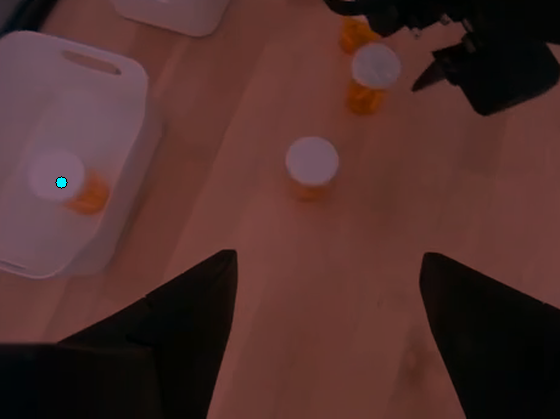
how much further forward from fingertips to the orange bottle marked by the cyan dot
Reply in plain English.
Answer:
Something like 20.7 centimetres.
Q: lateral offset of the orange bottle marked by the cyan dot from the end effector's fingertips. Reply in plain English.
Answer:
It comes to 20.0 centimetres left.
